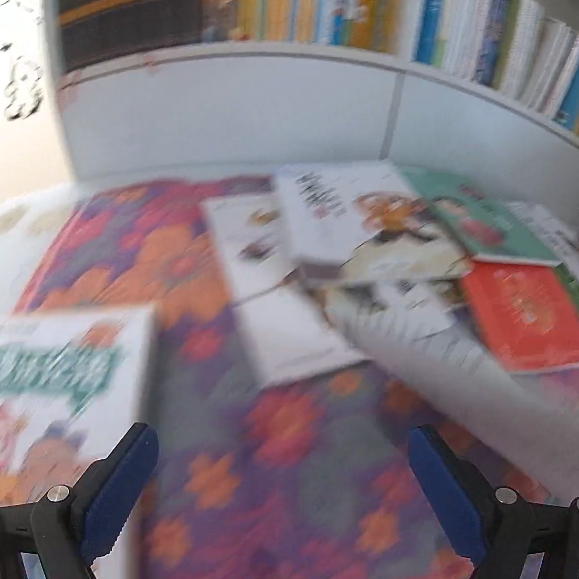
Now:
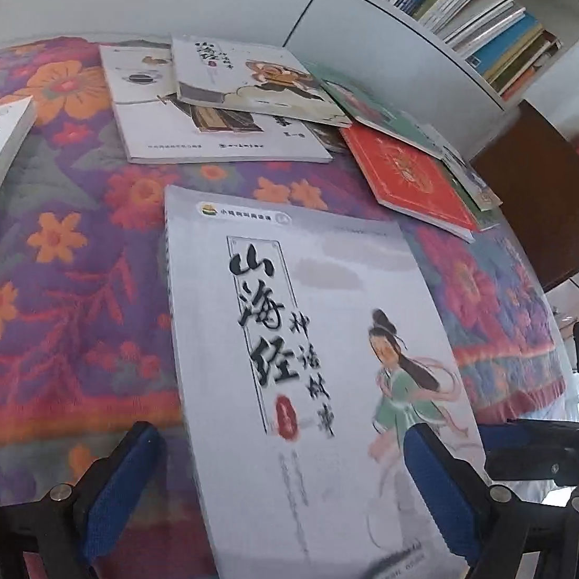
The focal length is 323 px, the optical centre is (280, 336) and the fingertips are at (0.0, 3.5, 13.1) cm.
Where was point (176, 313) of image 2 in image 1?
[323, 539]
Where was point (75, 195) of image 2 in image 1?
[220, 433]
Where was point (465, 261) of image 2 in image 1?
out of view
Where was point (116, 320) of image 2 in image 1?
[274, 549]
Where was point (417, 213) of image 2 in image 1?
[540, 370]
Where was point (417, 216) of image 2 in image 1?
[540, 372]
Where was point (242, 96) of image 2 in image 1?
[361, 261]
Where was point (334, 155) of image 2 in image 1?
[457, 317]
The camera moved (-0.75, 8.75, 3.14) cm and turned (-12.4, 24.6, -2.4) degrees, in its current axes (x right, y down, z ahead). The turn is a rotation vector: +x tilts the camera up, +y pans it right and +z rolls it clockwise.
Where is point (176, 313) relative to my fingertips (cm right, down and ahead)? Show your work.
Match in image 1: (323, 539)
Lens distortion: too large to triangulate
Estimated depth ≈ 13.0 cm
Right of the camera = (x − centre x) × depth ÷ focal length = (176 − 280) × 13.0 ÷ 323 = -4.2 cm
Down from the camera = (y − centre y) × depth ÷ focal length = (313 − 336) × 13.0 ÷ 323 = -0.9 cm
Offset = (right, down, depth) − fingertips = (-4.2, -0.9, 13.0) − (0.0, 3.5, 13.1) = (-4.2, -4.4, -0.1) cm
Is that point where the fingertips would close? no
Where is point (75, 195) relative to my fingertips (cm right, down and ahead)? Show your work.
Match in image 1: (220, 433)
Lens distortion: too large to triangulate
Estimated depth ≈ 12.8 cm
Right of the camera ≈ -10.3 cm
Down from the camera ≈ -7.2 cm
Offset = (right, down, depth) − fingertips = (-10.3, -7.2, 12.8) − (0.0, 3.5, 13.1) = (-10.3, -10.7, -0.3) cm
Is that point where the fingertips would close? no
